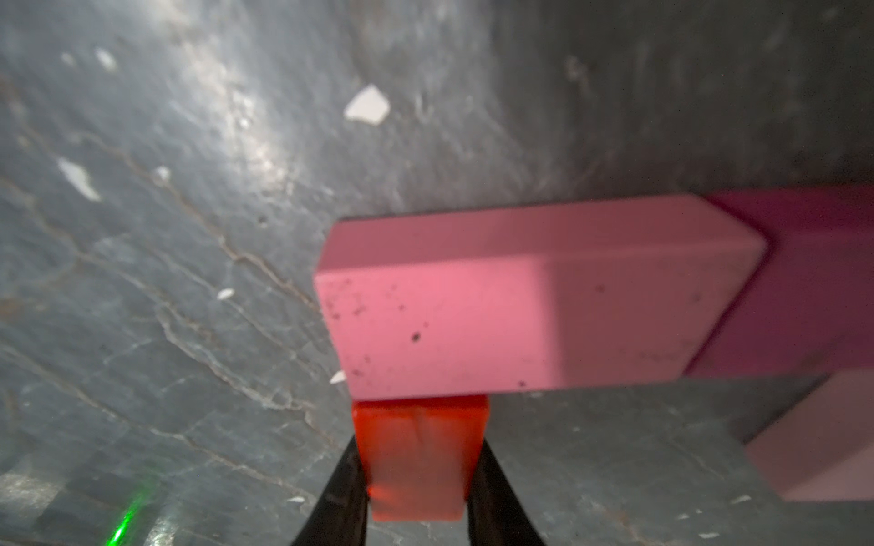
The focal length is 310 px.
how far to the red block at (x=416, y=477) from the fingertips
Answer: Looks like 1.5 cm.
